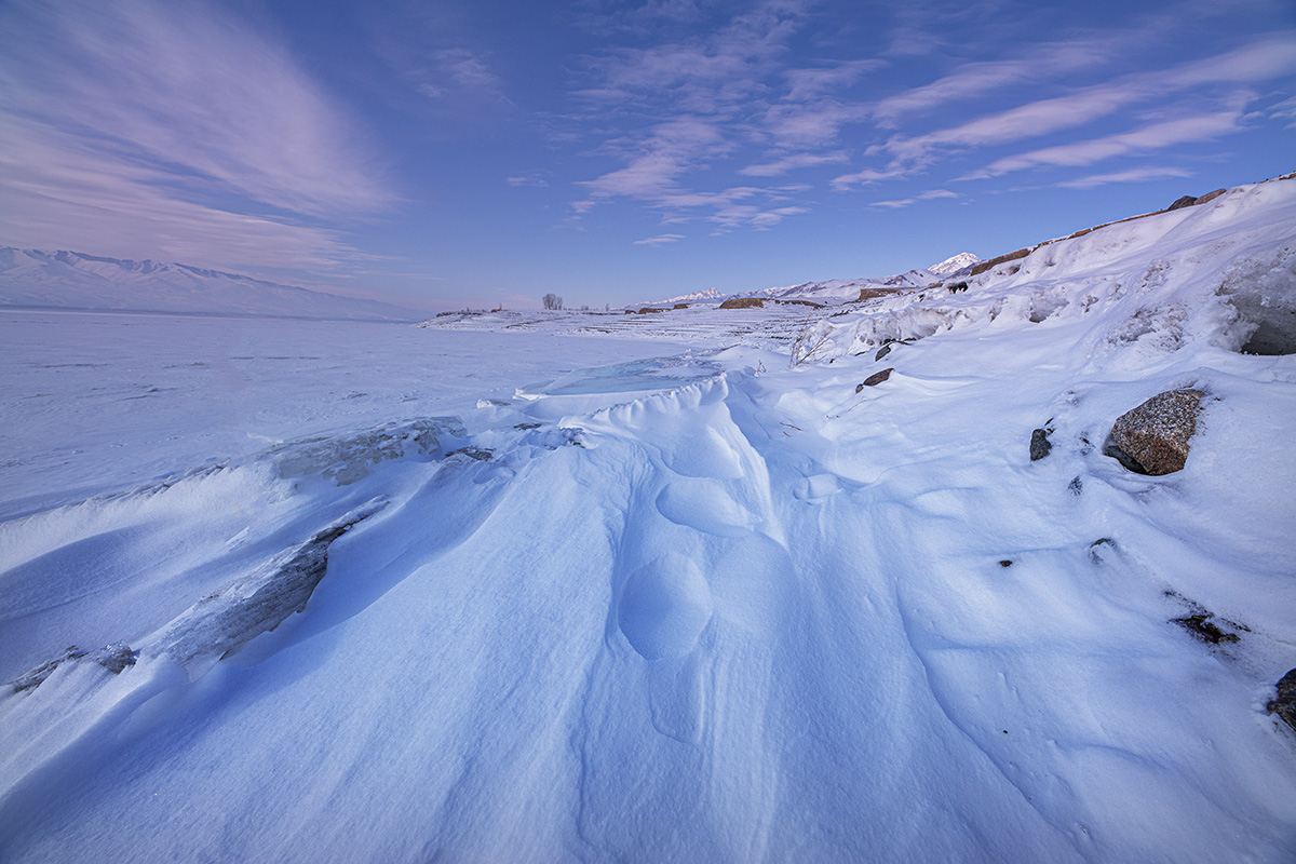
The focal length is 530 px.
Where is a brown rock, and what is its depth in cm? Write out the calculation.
Position in the image: (1158, 432)
Edge pixels: (1121, 462), (1201, 393)
Size in the image = sqrt((1201 - 1121)^2 + (462 - 393)^2) = 106 px
True size: about 60.0 cm
Distance from the camera = focal length * true size / size in the image = 530 * 60.0 / 106 = 300.0 cm
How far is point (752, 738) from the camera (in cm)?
241.6
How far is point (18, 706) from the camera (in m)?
2.353
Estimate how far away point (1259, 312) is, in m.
3.170
